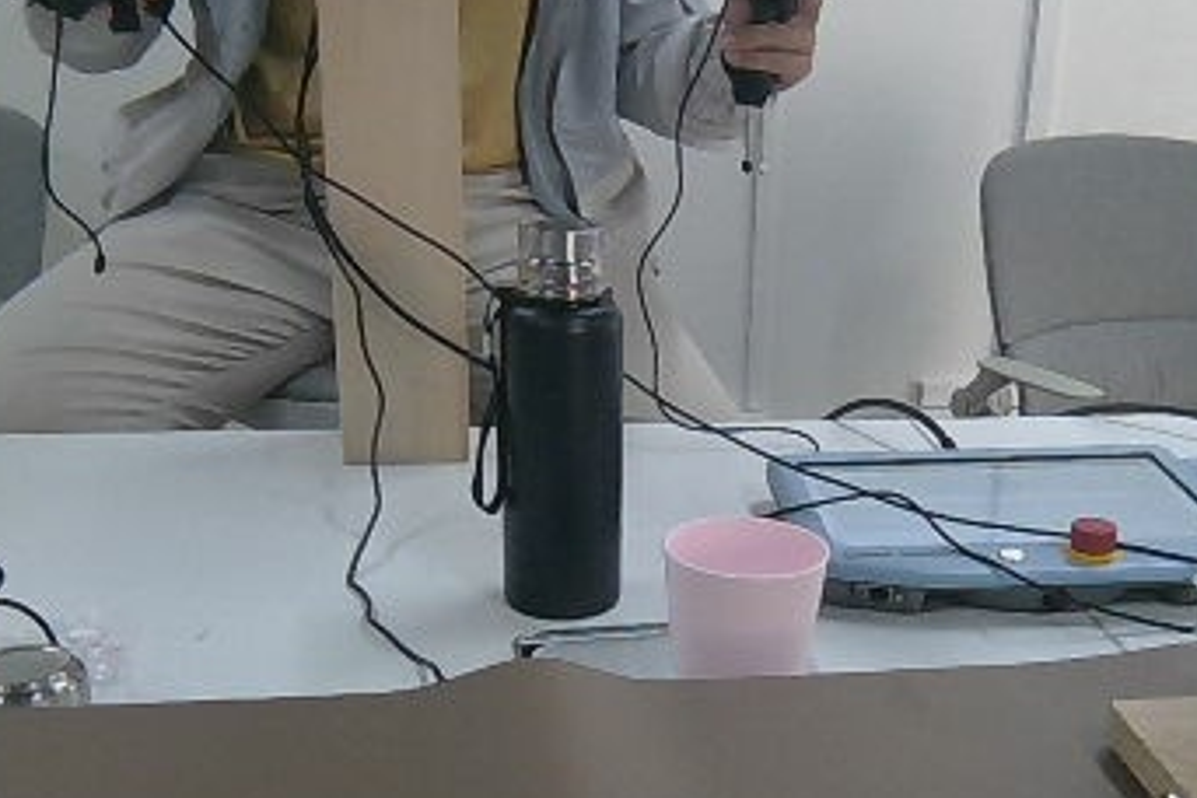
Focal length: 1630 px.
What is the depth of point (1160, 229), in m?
2.26
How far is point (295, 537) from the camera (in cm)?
107.0
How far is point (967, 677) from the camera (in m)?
0.67
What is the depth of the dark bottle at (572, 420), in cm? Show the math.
Actual size ≈ 6.8 cm
Edge pixels: (502, 420), (621, 420)
Size in the image = 621 - 502 = 119 px
Depth = focal length × actual size / size in the image = 1630 × 6.8 / 119 = 93.1 cm
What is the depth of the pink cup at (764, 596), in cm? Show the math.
Actual size ≈ 6.8 cm
Edge pixels: (670, 596), (820, 596)
Size in the image = 820 - 670 = 150 px
Depth = focal length × actual size / size in the image = 1630 × 6.8 / 150 = 73.9 cm
